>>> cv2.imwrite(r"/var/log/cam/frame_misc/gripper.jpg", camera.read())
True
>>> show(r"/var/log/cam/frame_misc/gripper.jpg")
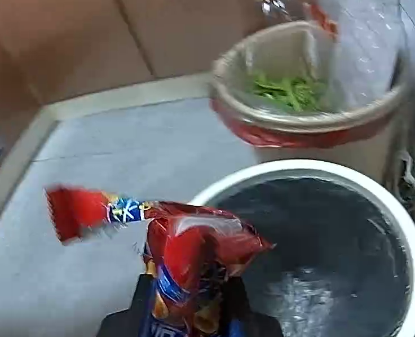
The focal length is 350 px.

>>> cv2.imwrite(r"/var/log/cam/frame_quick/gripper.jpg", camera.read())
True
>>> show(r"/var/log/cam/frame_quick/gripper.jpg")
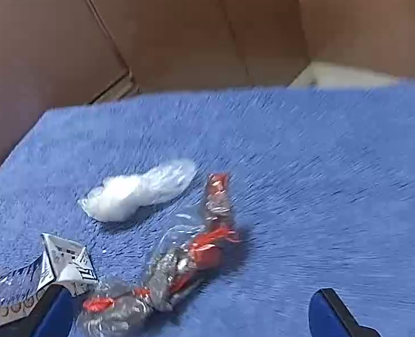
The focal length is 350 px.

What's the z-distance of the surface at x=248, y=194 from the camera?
25.2 cm
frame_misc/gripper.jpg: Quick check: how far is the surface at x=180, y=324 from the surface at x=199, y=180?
66.8 cm
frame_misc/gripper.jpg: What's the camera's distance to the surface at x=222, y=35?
80.0 cm
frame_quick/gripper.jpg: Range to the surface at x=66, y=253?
23.2 cm
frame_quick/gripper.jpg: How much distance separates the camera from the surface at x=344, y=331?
8.3 cm
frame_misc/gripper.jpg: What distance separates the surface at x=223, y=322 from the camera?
9.3 cm
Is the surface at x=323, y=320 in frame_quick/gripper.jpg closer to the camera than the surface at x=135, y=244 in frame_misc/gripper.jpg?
yes
